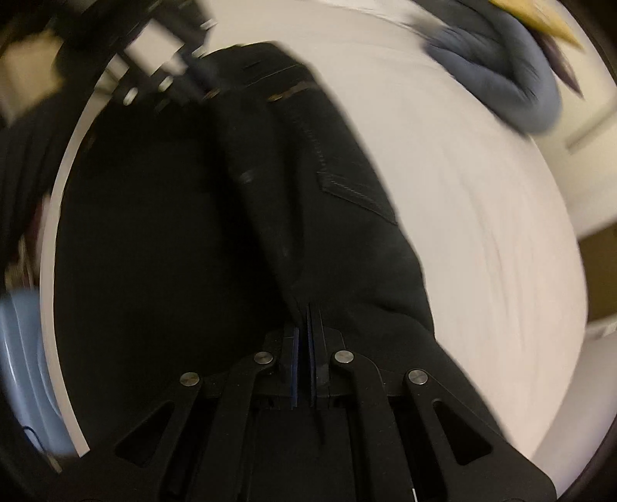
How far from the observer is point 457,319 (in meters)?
0.30

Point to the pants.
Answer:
(328, 193)

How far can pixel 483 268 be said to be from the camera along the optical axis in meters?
0.33

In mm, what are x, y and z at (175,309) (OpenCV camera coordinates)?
(-88, 37, 145)

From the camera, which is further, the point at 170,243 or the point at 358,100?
the point at 358,100

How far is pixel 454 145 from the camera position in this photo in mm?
429

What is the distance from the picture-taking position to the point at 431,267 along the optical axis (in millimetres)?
309

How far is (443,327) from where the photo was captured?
0.948 feet

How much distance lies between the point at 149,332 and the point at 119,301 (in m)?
0.04

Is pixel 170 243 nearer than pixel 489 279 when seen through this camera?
Yes

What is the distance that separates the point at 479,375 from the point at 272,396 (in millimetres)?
393

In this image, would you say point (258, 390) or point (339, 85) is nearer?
point (258, 390)

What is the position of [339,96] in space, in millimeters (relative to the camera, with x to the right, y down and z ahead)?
(63, -283, 361)

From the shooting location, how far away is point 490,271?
332 millimetres

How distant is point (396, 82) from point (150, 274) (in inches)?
25.30

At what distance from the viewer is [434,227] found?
32.9cm

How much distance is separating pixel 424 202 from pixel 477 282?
165 millimetres

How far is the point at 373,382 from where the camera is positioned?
0.218 feet
